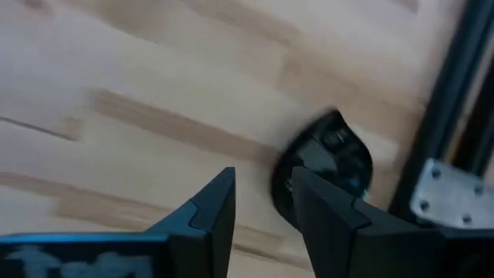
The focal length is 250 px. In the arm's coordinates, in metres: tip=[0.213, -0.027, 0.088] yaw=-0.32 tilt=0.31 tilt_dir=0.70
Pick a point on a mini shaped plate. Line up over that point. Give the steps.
Mini shaped plate: at (324, 165)
Where the gripper would land: (238, 147)
Offset right in the picture ≈ 0.065 m
Offset up in the picture ≈ -0.012 m
Picture right, in the arm's axes = (cos(yaw), sin(yaw)) = (cos(-0.32), sin(-0.32)) = (0.949, -0.315)
Picture up, in the arm's axes = (-sin(yaw), cos(yaw)) = (0.315, 0.949)
Move = offset right × picture right + offset up × picture up = 0.065 × (0.949, -0.315) + (-0.012) × (0.315, 0.949) = (0.058, -0.032) m
Goal = tip + move = (0.213, -0.027) + (0.058, -0.032) = (0.271, -0.059) m
Length of the move = √(0.058² + (-0.032)²) = 0.066 m
Lined up before the move (within 0.02 m)? 0.066 ≥ 0.02, so no
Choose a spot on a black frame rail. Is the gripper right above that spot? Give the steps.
Black frame rail: at (473, 117)
Where the gripper would land: (238, 147)
Offset right in the picture ≈ 0.226 m
Offset up in the picture ≈ 0.025 m
Picture right, in the arm's axes = (cos(yaw), sin(yaw)) = (cos(-0.32), sin(-0.32)) = (0.949, -0.315)
Picture up, in the arm's axes = (-sin(yaw), cos(yaw)) = (0.315, 0.949)
Move = offset right × picture right + offset up × picture up = 0.226 × (0.949, -0.315) + 0.025 × (0.315, 0.949) = (0.222, -0.047) m
Goal = tip + move = (0.213, -0.027) + (0.222, -0.047) = (0.435, -0.074) m
Length of the move = √(0.222² + (-0.047)²) = 0.227 m
Lined up (within 0.02 m)? 0.227 ≥ 0.02, so no
